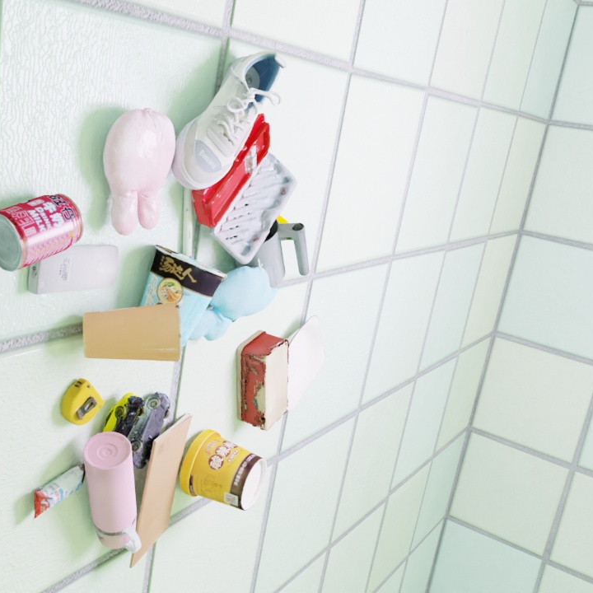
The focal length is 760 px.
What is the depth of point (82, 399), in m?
0.996
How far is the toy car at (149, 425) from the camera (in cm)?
114.1
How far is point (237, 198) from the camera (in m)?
1.111
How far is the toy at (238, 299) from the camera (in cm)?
118.4
